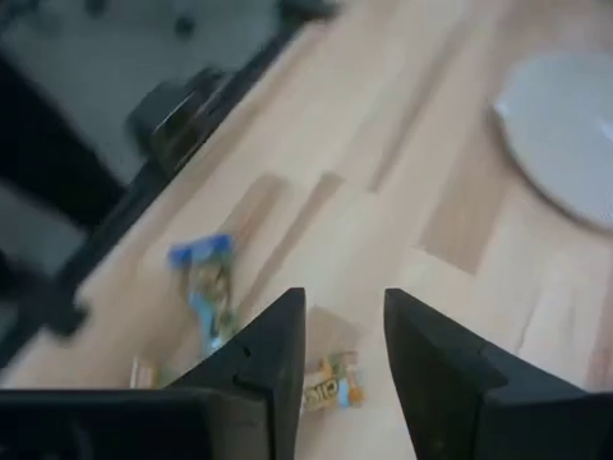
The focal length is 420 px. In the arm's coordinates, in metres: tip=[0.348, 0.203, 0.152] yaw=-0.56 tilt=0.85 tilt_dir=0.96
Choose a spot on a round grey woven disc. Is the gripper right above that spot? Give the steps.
Round grey woven disc: at (608, 133)
Going straight down, the gripper lands at: (307, 390)
Gap right in the picture ≈ 0.259 m
Gap up in the picture ≈ 0.208 m
Picture right, in the arm's axes = (cos(yaw), sin(yaw)) = (cos(-0.56), sin(-0.56)) = (0.847, -0.531)
Picture up, in the arm's axes = (-sin(yaw), cos(yaw)) = (0.531, 0.847)
Move = gap right * picture right + gap up * picture up = 0.259 * (0.847, -0.531) + 0.208 * (0.531, 0.847) = (0.330, 0.039) m
Target = tip + move = (0.348, 0.203) + (0.330, 0.039) = (0.678, 0.242) m
Distance to move = sqrt(0.330^2 + 0.039^2) = 0.332 m
Lined up (within 0.02 m)? 0.332 >= 0.02, so no
